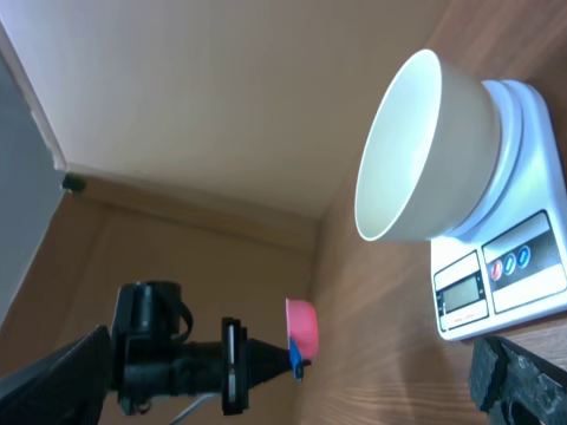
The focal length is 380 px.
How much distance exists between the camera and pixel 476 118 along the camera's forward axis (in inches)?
10.30

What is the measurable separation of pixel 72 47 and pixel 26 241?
1.539 meters

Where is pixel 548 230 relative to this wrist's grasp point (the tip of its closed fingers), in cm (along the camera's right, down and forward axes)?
(16.7, -2.3, 14.3)

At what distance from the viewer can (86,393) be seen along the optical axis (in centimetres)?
8.4

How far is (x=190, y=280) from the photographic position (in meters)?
1.015

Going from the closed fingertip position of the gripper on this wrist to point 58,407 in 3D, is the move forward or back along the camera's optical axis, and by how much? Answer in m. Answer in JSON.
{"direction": "back", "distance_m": 0.019}

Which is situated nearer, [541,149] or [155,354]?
[541,149]

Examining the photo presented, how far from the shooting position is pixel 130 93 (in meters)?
0.823

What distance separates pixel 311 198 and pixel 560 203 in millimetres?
814

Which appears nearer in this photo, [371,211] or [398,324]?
[371,211]

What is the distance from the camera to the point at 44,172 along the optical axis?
6.907 ft

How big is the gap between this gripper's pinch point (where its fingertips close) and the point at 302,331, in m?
0.350

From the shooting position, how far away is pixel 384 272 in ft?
1.803

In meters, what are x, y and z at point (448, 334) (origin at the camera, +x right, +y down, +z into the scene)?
(0.144, 0.106, 0.327)

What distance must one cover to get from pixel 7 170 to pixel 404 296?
232.5 cm

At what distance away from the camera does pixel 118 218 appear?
1.068m

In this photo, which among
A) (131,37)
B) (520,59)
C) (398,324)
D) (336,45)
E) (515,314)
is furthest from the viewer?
(131,37)

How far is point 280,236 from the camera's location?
1101mm

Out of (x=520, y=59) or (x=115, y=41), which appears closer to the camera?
(x=520, y=59)

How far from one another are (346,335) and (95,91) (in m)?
0.722

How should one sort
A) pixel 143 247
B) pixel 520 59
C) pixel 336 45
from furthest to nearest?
pixel 143 247, pixel 336 45, pixel 520 59

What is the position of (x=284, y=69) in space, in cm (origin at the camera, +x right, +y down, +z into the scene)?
(0.2, -26.2, 69.9)

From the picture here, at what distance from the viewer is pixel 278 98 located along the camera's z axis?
0.764m

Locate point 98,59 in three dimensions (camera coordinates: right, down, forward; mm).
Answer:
(-361, -300, 759)

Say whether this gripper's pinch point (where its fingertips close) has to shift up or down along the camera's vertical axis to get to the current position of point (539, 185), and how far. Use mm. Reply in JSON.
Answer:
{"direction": "up", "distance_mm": 53}

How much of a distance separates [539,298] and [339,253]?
23.26 inches

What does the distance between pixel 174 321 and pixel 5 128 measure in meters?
2.355
